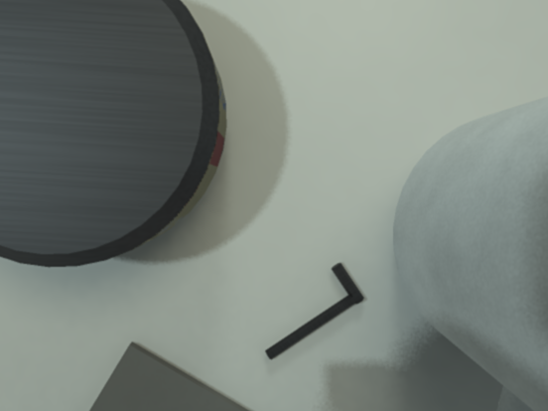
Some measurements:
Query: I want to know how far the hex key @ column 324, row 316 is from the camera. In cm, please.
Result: Roughly 16.4 centimeters
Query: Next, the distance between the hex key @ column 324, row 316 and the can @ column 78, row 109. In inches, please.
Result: Roughly 3.8 inches
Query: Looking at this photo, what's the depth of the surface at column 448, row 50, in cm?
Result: Roughly 16.4 centimeters
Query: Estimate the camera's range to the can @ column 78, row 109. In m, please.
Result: Roughly 0.128 meters
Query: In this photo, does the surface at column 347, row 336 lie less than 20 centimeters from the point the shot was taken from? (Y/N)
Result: Y
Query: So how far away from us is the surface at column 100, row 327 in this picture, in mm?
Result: Roughly 165 millimeters
